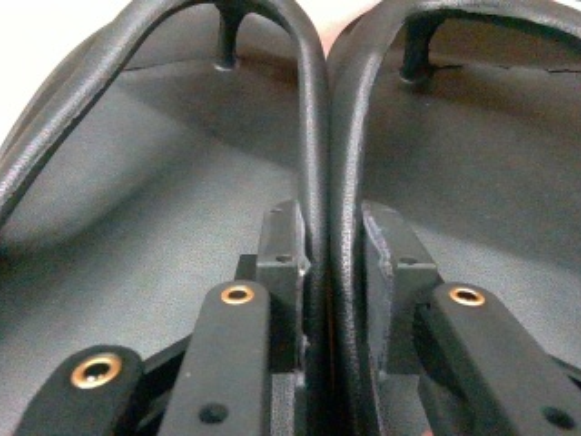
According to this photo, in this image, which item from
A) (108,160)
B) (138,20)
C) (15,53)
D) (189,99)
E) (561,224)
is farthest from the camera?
(15,53)

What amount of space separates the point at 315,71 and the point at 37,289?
0.333 ft

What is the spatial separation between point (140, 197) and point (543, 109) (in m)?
0.163

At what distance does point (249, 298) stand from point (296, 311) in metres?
0.012

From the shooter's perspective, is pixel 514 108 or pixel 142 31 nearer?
pixel 142 31

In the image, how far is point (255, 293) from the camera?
0.067 meters

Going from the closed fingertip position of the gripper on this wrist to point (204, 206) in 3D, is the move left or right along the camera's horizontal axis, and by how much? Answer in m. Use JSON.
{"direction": "left", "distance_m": 0.038}

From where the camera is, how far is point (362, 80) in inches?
3.97

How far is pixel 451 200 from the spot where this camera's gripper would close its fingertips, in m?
0.050

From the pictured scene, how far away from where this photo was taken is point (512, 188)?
13.5 cm

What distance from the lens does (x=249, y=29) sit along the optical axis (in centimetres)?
18.4

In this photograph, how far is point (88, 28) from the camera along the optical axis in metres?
0.322

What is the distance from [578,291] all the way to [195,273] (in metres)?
0.107

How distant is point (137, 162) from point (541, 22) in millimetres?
140

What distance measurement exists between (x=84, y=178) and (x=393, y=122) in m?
0.120

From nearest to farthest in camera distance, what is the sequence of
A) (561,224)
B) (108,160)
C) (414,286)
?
(414,286) → (561,224) → (108,160)

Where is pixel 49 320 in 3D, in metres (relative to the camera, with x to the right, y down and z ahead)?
(-0.067, 0.029, 0.109)

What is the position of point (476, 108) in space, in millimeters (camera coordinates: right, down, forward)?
(77, -46, 163)

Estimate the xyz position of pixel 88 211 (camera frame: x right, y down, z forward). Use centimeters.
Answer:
(-6.8, -0.2, 13.2)

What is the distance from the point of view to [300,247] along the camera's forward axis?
0.266ft

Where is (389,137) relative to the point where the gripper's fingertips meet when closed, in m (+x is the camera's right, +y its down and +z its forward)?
(0.030, -0.038, 0.041)

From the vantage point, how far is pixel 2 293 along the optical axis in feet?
0.379

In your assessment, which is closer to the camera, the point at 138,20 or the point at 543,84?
the point at 138,20

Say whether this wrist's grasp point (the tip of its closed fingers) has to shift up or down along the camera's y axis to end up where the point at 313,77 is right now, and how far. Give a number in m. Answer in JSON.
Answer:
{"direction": "up", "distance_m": 0.043}

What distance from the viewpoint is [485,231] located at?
122 millimetres

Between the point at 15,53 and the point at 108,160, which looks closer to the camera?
the point at 108,160

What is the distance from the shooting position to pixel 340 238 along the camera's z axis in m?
0.088
